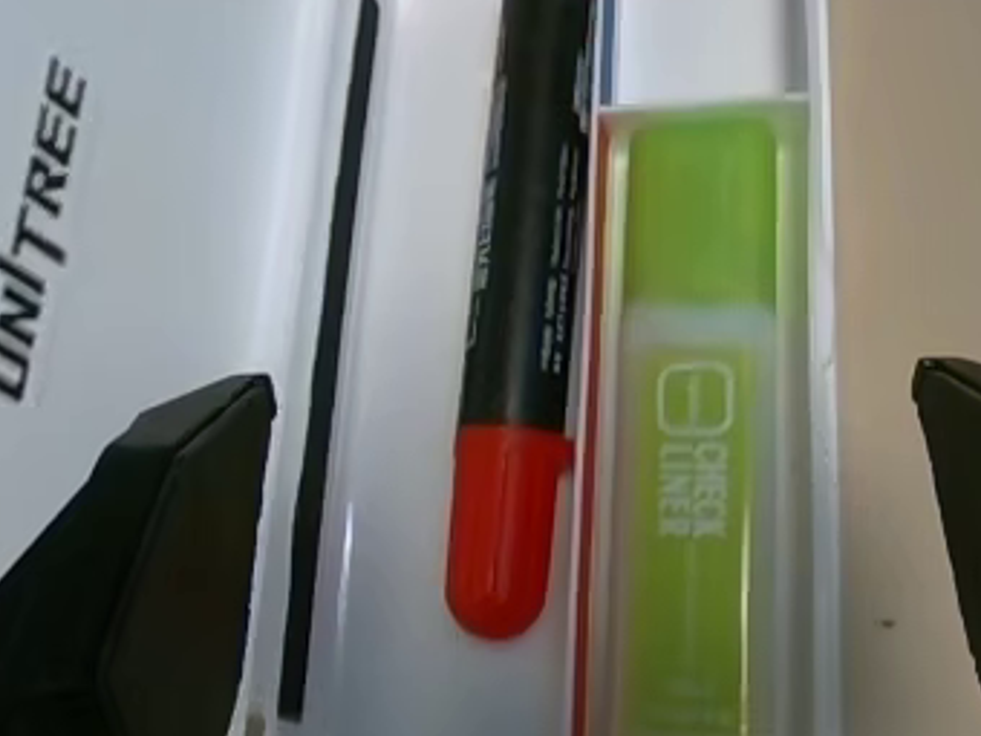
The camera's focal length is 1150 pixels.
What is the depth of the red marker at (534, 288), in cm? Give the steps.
Real span ≈ 1.7 cm
Endpoints: (473, 284), (574, 291)
Apparent span = √((574 - 473)² + (291 - 284)²) = 101 px
Depth = focal length × real span / apparent span = 1150 × 1.7 / 101 = 19.4 cm
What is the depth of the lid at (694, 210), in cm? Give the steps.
Real span ≈ 2.4 cm
Endpoints: (630, 210), (774, 210)
Apparent span = 774 - 630 = 144 px
Depth = focal length × real span / apparent span = 1150 × 2.4 / 144 = 19.2 cm
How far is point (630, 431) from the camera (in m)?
0.180
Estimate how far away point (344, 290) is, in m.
0.208
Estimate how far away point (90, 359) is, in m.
0.169
